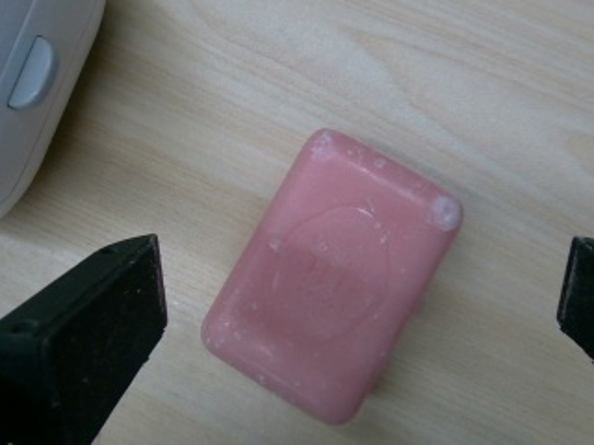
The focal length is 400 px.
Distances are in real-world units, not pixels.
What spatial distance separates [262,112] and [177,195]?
0.043 meters

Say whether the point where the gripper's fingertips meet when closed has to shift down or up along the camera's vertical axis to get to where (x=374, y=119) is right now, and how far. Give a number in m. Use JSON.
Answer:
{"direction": "up", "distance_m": 0.044}

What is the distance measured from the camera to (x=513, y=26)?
0.140 meters

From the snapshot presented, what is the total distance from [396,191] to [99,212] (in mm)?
108

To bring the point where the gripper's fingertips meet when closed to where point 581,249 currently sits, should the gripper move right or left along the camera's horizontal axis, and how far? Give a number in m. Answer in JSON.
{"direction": "right", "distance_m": 0.042}

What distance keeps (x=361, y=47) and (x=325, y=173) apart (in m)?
0.059

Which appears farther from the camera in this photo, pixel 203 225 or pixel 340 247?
pixel 203 225

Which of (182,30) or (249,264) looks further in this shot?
(182,30)

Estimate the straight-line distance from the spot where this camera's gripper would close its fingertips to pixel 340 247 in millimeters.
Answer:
5

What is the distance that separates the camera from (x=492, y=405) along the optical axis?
0.442 feet

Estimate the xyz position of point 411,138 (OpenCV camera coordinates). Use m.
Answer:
(0.041, -0.030, 0.142)

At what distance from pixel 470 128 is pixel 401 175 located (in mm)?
45

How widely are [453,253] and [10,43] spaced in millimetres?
141

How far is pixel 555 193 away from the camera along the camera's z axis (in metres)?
0.136

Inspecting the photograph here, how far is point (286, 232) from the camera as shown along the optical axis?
11.6cm

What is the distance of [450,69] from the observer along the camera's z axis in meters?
0.141

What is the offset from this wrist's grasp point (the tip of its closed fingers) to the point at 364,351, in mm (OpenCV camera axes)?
(3, 30, 1)

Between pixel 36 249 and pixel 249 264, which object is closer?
pixel 249 264

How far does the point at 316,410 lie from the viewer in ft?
0.377

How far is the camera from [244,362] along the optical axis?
11.6 centimetres

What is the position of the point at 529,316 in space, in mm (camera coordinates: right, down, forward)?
(81, 33, 135)

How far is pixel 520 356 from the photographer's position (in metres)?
0.135

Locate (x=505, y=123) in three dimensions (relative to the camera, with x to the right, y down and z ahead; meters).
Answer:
(0.074, -0.035, 0.139)

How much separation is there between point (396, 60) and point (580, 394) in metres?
0.134

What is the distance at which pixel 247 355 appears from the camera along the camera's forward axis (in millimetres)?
116
